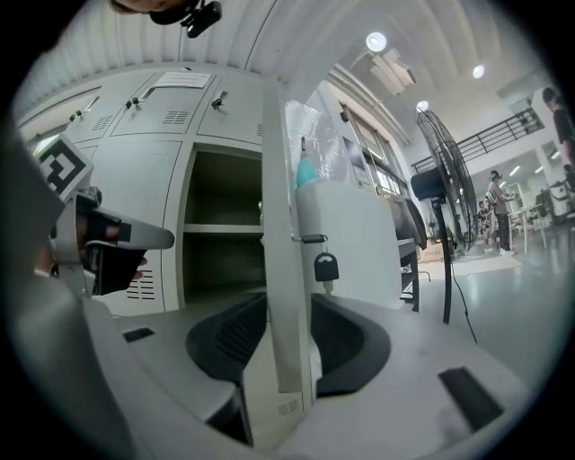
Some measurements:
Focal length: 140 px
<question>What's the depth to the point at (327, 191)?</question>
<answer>33 centimeters</answer>
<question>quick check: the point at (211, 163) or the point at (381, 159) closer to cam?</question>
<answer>the point at (211, 163)</answer>
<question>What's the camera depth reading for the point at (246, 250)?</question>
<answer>68 centimeters</answer>
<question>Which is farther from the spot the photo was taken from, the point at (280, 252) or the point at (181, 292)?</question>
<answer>the point at (181, 292)</answer>
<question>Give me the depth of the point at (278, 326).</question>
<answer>10 centimeters</answer>
